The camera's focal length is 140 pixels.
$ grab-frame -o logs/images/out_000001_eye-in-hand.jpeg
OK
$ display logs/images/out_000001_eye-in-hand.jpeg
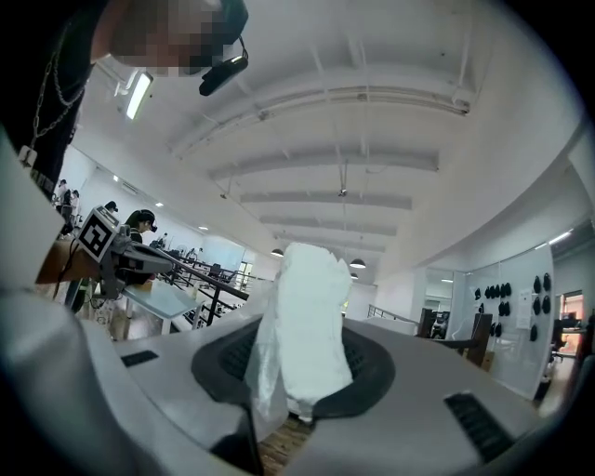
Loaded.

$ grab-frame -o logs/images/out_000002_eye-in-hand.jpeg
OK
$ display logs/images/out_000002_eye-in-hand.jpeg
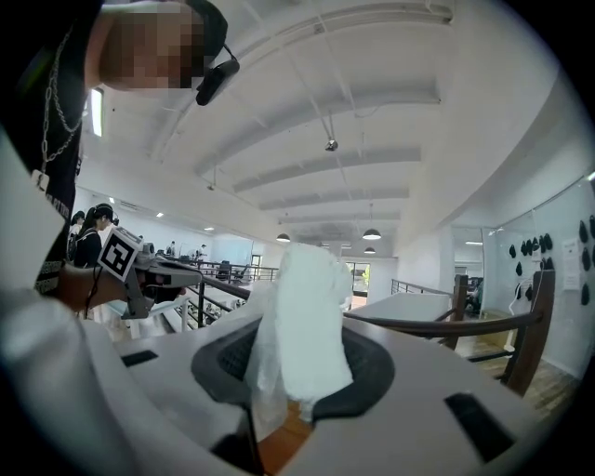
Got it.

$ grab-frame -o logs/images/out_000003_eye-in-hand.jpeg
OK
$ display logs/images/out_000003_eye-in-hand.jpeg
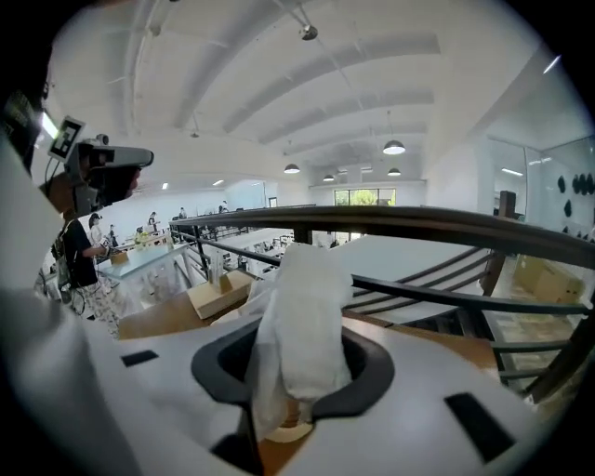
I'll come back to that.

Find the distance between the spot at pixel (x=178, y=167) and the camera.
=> Approx. 3.13 m
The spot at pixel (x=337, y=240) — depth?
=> Approx. 8.27 m
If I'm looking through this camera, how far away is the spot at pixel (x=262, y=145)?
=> Approx. 4.52 m
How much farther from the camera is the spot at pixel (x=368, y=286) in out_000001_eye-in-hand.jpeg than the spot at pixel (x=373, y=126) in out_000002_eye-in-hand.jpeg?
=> 4.83 m
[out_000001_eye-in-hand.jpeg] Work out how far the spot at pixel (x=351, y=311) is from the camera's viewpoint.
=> Approx. 6.63 m
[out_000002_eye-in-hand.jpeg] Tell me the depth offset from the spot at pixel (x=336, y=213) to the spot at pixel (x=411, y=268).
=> Approx. -1.82 m
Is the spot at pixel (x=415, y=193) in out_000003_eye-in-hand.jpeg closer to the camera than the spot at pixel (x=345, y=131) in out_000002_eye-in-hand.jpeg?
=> No
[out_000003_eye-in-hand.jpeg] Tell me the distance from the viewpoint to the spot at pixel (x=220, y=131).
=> Approx. 3.34 m
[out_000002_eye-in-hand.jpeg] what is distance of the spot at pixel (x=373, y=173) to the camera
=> Approx. 3.06 m
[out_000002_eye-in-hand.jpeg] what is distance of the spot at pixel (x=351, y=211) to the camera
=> Approx. 5.13 m
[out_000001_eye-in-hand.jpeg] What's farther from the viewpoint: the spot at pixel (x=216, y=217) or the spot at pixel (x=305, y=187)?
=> The spot at pixel (x=216, y=217)
